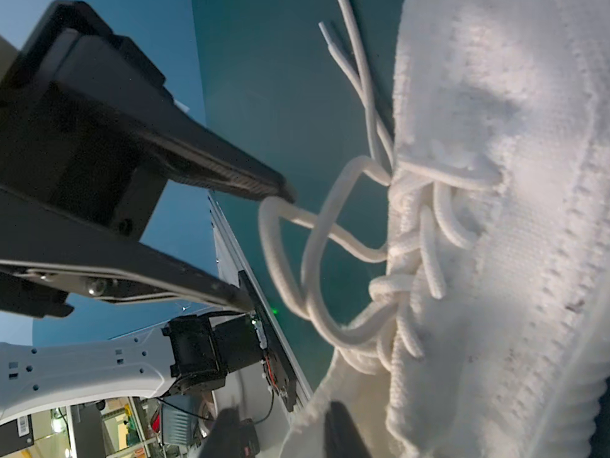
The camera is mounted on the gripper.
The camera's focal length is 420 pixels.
Of the point at <461, 217> and the point at <167, 343>, which sits deeper in the scene?
1: the point at <461, 217> 2: the point at <167, 343>
2
Let me check the distance from the point at <167, 343> to the point at <94, 23>.
1: 450mm 2: 209mm 3: 97mm 4: 45mm
1
For this image, determine the depth of the point at <94, 23>.
1: 68mm 2: 240mm 3: 128mm
3
Quick check: how far is the point at <508, 148> from the point at <461, 217>?
1: 23mm 2: 109mm 3: 50mm
1
